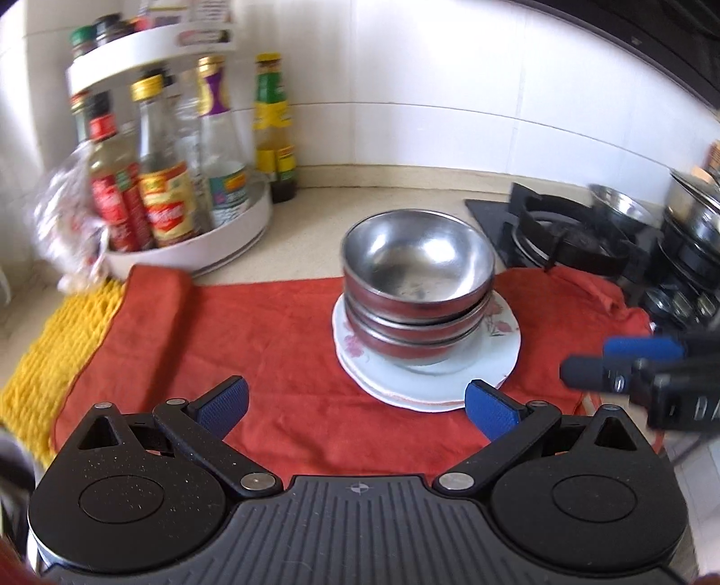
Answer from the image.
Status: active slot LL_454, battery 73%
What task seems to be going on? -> The robot seems to be stacking or unstacking metal bowls on a plate.
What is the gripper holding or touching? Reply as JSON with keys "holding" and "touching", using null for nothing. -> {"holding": null, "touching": null}
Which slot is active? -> The active slot is LL_454.
point (333, 430) or the red cloth near (252, 342) nearer to camera -> Point (333, 430), it seems.
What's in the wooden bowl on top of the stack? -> The top bowl is metal, and it looks empty.
Is the distance from the camera to point (265, 295) smaller than the distance from the camera to point (232, 478)? Yes or no? -> no
